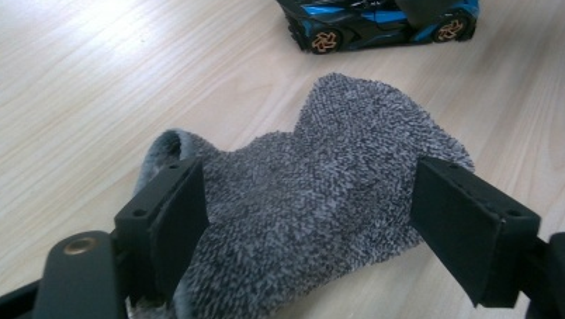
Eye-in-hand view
The distance of the sock at (318,219) from the surface at (510,210) is about 6.8 cm.
Straight-line distance, the surface at (399,214) to the surface at (148,2): 24.4 cm.
Comparing the surface at (148,2) and the surface at (398,211), the more distant object is the surface at (148,2).
From where the picture was taken, the sock at (318,219) is about 12.4 cm away.
The estimated depth of the surface at (276,14) from the camera is 23.5 cm.
